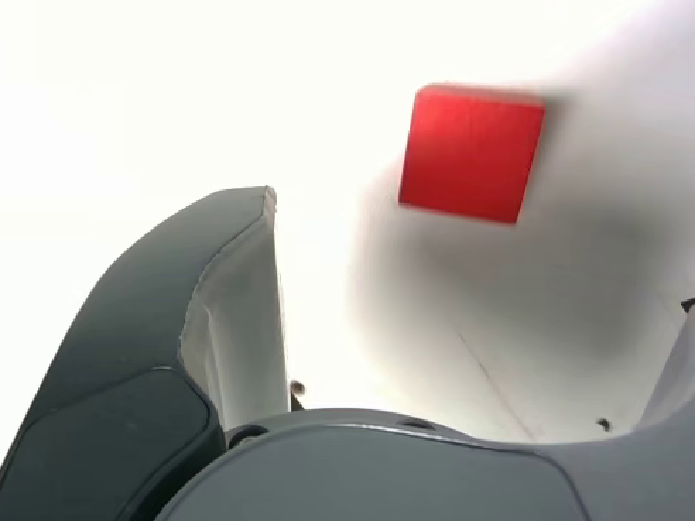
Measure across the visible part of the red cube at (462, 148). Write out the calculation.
Real span: about 4.0 cm
Edge pixels: (408, 139), (533, 160)
Span in the image = sqrt((533 - 408)^2 + (160 - 139)^2) = 127 px
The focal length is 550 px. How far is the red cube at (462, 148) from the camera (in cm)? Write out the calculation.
Depth = focal length * real span / span in the image = 550 * 4.0 / 127 = 17.3 cm
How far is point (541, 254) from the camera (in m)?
0.222
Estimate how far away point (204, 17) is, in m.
0.235
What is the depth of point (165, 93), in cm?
25.3
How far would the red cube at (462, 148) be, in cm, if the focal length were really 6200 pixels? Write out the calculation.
Depth = focal length * real span / span in the image = 6200 * 4.0 / 127 = 195.3 cm
